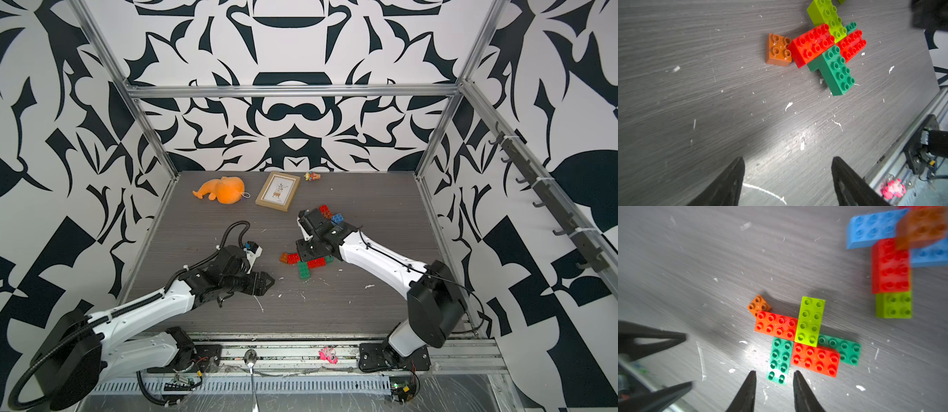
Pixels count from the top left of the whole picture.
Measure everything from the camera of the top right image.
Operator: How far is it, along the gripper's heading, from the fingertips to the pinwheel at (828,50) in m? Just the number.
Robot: 0.109
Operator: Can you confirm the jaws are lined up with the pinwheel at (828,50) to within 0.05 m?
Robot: no
